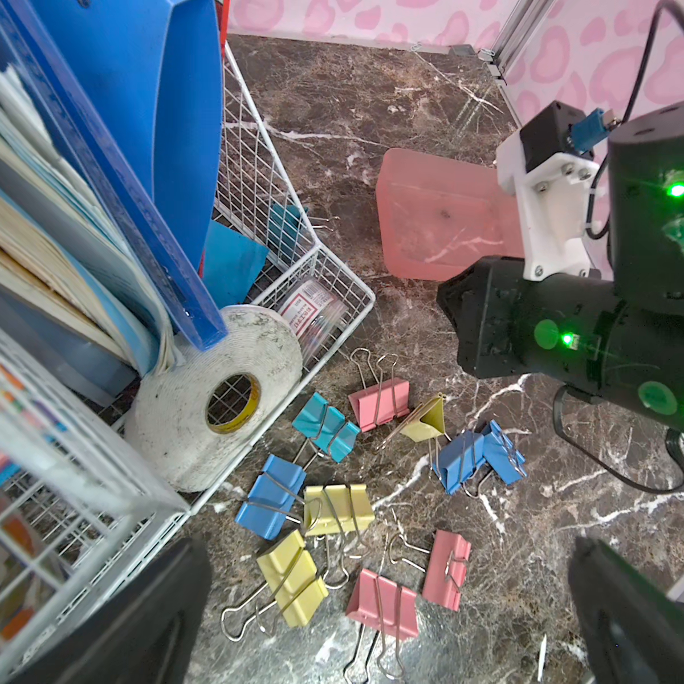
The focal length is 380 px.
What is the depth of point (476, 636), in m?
0.32
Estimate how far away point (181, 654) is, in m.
0.08
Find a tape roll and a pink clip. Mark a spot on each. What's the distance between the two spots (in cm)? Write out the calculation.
Tape roll: pixel (191, 440), depth ≈ 22.8 cm
Pink clip: pixel (381, 599), depth ≈ 29.3 cm
Gap across the image ≈ 17.2 cm
Depth gap = 29.3 − 22.8 = 6.5 cm
Straight-line distance = √(gap across the image² + depth gap²) = √(17.2² + 6.5²) = 18.4 cm
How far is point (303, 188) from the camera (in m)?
0.40
